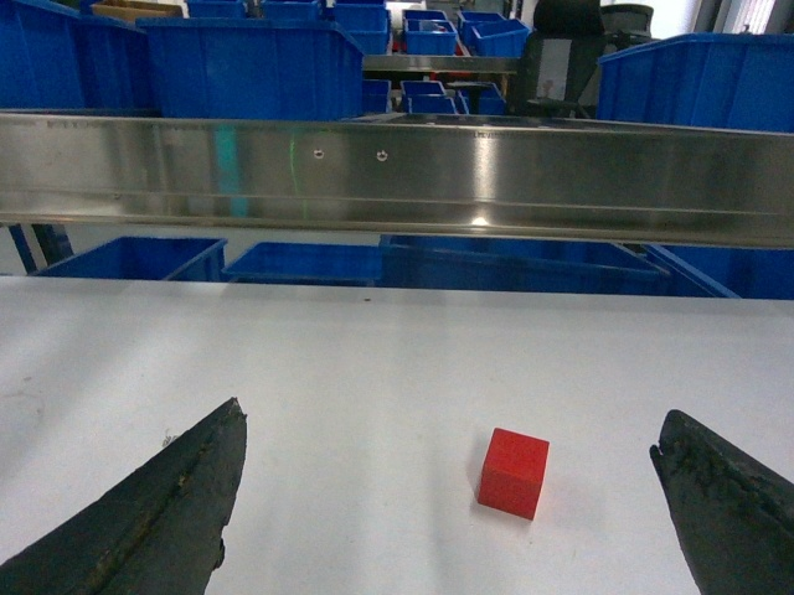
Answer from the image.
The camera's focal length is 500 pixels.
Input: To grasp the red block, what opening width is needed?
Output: Around 1.3in, I'd say.
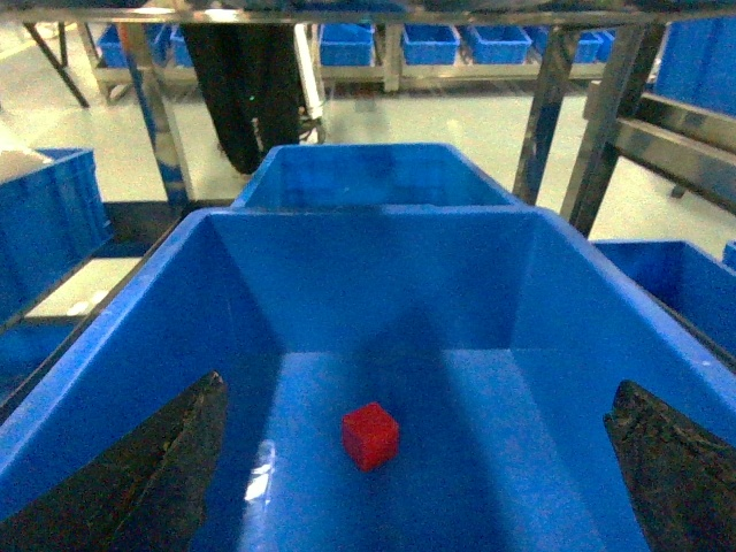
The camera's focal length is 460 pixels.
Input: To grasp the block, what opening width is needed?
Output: Around 2.0in, I'd say.
